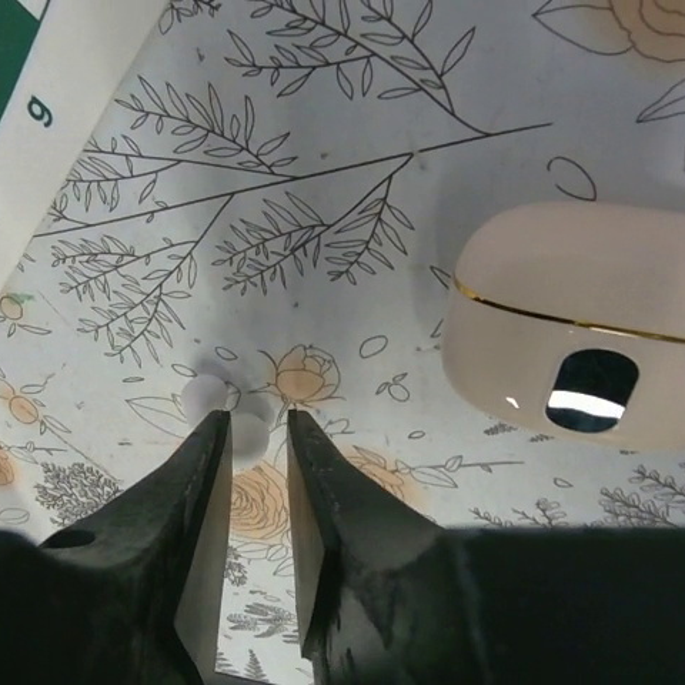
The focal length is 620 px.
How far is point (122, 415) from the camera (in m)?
0.192
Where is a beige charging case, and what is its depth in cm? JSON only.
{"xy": [618, 321], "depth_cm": 9.9}
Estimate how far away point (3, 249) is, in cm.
17.0
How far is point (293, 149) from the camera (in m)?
0.127
